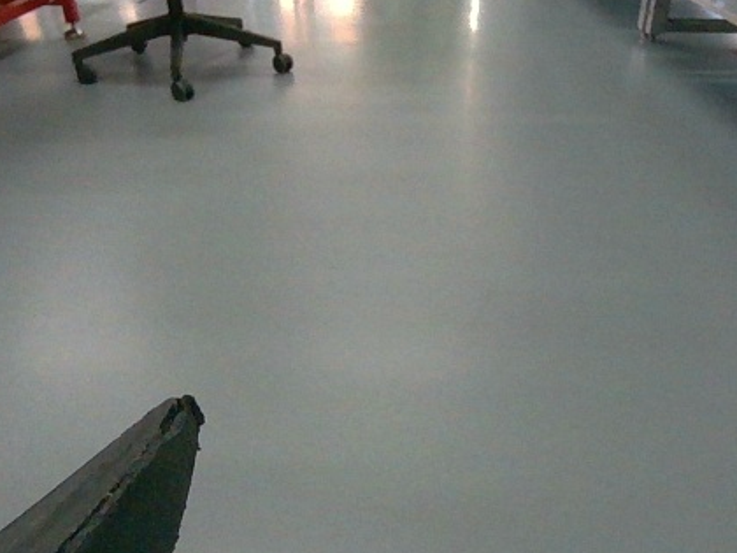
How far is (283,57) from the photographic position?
2206 millimetres

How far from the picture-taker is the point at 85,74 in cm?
214.5

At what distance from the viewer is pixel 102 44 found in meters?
2.140

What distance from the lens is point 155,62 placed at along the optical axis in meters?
2.348

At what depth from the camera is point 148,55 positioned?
2412 mm

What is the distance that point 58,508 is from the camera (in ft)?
0.261

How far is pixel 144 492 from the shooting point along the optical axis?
8.8cm
